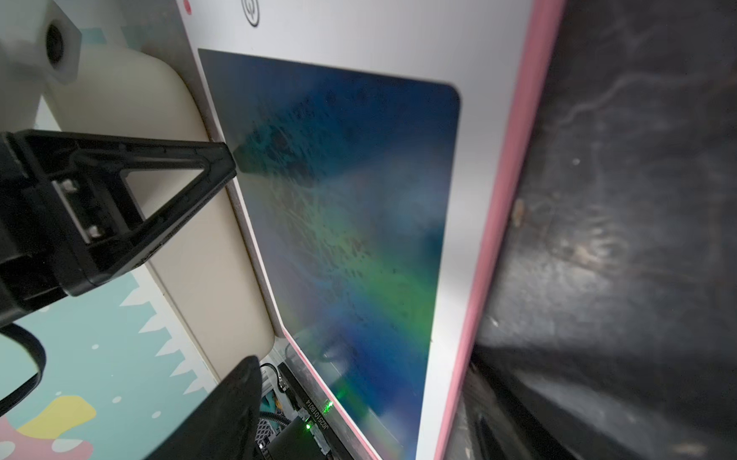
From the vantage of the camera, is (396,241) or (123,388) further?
(123,388)

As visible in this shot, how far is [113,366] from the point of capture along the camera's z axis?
18.72 inches

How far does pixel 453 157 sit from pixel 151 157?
158 mm

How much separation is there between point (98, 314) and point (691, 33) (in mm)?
625

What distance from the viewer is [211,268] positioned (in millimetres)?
268

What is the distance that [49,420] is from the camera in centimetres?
44.0

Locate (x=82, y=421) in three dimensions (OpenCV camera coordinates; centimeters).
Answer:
(-47.4, 29.7, 47.3)

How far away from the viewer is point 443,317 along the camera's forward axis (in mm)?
87

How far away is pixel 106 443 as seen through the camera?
1.682 feet

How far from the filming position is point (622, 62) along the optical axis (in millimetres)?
41

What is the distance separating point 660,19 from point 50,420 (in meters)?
0.73

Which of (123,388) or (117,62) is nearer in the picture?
(117,62)

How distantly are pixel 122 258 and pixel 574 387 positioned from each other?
0.574ft

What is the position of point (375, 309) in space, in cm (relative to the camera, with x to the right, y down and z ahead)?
(0.3, 3.0, 11.6)

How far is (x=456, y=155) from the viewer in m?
0.06

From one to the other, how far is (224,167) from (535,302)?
0.550ft

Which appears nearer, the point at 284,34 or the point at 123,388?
the point at 284,34

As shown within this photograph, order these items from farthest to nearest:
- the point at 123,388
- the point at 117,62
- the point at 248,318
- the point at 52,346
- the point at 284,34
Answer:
the point at 123,388, the point at 52,346, the point at 248,318, the point at 117,62, the point at 284,34

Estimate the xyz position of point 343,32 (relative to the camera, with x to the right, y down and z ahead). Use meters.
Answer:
(-0.006, -0.045, 0.067)

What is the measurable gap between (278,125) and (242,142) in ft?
0.18

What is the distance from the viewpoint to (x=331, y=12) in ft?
0.22

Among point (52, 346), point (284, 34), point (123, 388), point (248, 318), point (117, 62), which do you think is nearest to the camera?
point (284, 34)

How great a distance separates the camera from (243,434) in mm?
85
